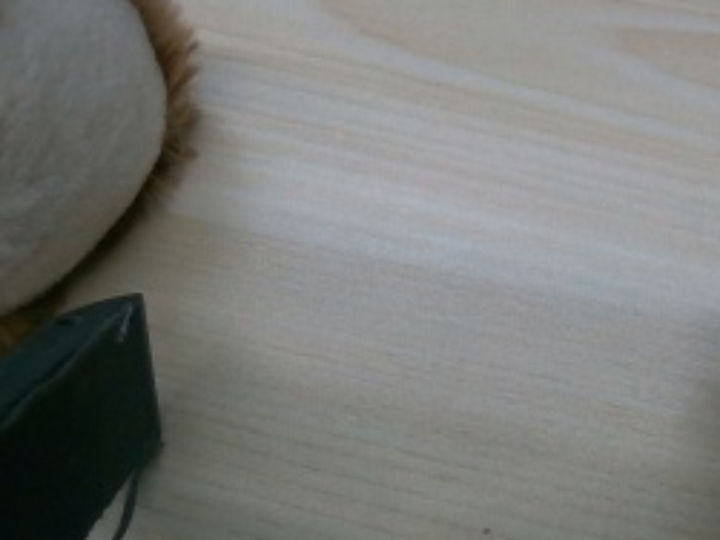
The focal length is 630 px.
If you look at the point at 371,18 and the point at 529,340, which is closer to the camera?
the point at 529,340

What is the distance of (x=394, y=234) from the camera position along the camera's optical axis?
4.43 inches

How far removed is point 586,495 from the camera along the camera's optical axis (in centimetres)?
9.0

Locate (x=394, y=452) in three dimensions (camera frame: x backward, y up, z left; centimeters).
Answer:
(-9.5, -2.8, -0.5)

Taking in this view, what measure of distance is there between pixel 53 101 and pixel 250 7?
0.236 ft

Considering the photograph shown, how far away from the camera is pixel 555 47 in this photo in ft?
0.430

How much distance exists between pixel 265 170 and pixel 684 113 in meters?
0.084

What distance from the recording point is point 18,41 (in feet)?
0.254

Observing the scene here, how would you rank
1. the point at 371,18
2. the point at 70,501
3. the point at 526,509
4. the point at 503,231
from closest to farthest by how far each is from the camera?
the point at 70,501 < the point at 526,509 < the point at 503,231 < the point at 371,18

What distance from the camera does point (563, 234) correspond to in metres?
0.110

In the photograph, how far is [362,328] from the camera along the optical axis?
104 mm

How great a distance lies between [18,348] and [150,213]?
51 millimetres

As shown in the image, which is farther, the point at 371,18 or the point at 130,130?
the point at 371,18

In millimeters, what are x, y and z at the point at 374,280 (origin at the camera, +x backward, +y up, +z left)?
(-108, -2, -3)

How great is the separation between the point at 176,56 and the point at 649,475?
102 mm

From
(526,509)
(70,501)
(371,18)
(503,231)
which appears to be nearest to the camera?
(70,501)

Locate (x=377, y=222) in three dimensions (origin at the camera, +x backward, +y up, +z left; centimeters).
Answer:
(-11.4, 0.9, -0.3)

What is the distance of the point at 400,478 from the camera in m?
0.093

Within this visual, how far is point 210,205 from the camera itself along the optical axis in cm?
11.8

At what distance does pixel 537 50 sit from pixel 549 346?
6.7cm

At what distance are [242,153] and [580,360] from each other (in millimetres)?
73

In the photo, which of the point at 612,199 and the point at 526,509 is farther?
the point at 612,199

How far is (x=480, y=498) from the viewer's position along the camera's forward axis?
91mm
